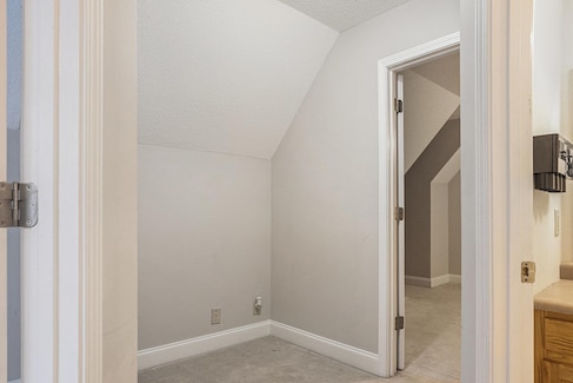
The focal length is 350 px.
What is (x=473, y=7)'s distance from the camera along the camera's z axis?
3.42 feet

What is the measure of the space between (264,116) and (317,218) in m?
0.94

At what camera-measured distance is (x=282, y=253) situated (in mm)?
3136

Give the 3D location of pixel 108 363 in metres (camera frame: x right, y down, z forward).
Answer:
(-0.38, 0.37, 0.76)

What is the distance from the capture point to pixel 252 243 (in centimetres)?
315

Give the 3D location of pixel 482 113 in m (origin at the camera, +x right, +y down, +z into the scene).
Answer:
(0.55, -0.22, 0.97)

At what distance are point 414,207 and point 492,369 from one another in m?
4.66

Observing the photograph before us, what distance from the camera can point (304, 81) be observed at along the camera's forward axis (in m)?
2.89

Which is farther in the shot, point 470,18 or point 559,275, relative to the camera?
point 559,275

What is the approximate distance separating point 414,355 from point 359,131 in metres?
1.77

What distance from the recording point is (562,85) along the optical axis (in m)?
1.67

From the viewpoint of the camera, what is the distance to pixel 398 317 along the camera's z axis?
235 cm

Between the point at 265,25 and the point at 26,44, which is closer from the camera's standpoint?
the point at 26,44

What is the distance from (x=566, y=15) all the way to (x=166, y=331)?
3103 millimetres

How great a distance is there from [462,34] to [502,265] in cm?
72

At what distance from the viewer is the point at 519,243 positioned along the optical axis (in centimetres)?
94

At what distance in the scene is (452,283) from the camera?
527 centimetres

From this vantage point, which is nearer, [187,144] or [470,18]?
[470,18]

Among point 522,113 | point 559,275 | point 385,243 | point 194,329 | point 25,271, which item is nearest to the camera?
point 25,271

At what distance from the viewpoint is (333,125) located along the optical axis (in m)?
2.74

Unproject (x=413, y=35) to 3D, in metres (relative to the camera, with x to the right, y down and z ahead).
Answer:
(0.81, -0.98, 2.25)

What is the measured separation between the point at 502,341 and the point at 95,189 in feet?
3.56

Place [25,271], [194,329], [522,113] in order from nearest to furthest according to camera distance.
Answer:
[25,271], [522,113], [194,329]
